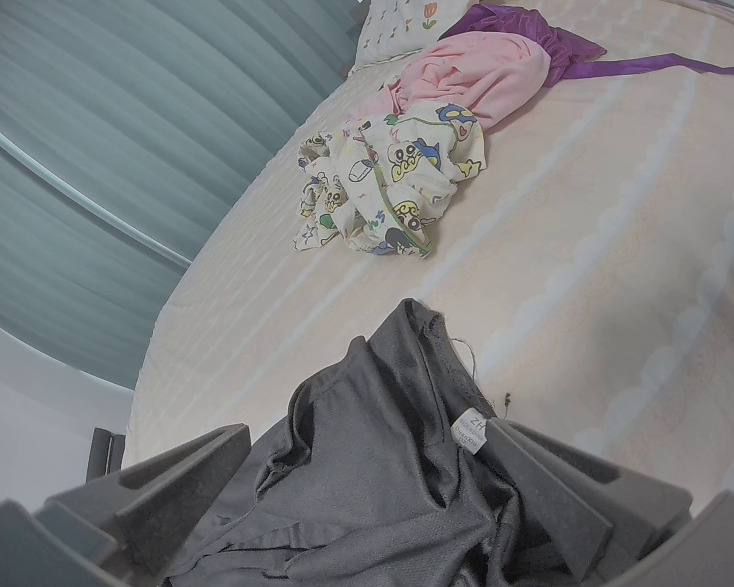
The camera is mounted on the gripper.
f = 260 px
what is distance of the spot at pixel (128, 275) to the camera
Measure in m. Approximately 1.285m.
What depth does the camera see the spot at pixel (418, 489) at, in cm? Approximately 11.6cm.
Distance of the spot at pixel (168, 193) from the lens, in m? Approximately 1.160m.
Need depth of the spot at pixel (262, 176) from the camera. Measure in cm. Approximately 92.9cm.
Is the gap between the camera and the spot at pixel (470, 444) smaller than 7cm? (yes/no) No.
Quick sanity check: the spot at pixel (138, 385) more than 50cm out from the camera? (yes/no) Yes.
